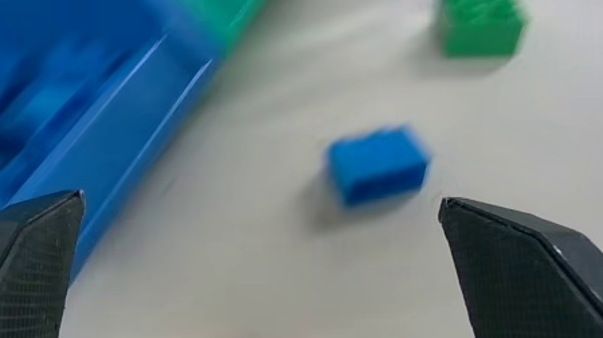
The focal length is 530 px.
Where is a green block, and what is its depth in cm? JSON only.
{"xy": [481, 19], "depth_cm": 23.8}
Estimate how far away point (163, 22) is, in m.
0.205
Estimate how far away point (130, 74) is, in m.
0.189
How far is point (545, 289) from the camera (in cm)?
7.1
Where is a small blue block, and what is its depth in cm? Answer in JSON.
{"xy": [382, 164], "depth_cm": 18.8}
